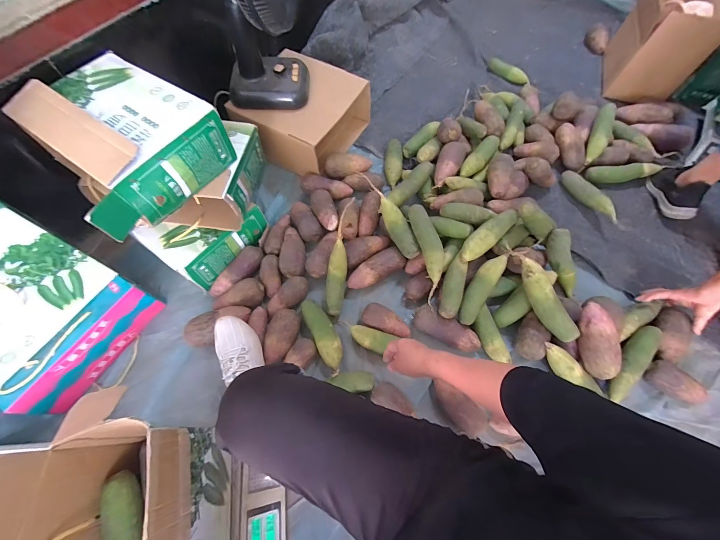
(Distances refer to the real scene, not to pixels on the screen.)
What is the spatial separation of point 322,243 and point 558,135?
913 millimetres

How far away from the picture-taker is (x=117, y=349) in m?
0.808

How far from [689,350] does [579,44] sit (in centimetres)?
148.5

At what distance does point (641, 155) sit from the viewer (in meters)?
1.045

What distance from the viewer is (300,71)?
96.9cm

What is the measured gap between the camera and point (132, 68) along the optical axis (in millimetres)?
694

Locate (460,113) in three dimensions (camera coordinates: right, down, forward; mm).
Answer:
(395, -615, 1201)

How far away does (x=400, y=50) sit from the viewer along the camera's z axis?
138.4 cm

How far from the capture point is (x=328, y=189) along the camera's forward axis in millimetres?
998

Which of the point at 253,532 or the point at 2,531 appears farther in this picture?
the point at 253,532

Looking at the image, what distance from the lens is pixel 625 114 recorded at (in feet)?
3.911

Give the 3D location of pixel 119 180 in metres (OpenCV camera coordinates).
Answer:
(-0.442, -0.164, 0.560)

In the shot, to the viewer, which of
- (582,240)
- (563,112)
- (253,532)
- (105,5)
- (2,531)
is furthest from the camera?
(563,112)

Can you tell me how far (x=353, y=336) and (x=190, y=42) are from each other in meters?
1.132

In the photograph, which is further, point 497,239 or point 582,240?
point 582,240

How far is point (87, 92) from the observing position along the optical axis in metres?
0.667

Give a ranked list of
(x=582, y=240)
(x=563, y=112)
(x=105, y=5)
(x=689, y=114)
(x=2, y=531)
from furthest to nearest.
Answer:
(x=689, y=114) > (x=563, y=112) > (x=582, y=240) > (x=105, y=5) > (x=2, y=531)

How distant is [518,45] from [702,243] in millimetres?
1139

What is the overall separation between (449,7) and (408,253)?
149.4 cm

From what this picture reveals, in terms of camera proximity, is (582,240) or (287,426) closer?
(287,426)

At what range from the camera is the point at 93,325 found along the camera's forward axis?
0.729 metres

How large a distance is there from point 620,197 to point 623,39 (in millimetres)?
736

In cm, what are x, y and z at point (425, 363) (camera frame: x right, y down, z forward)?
(10.6, 15.1, 49.1)
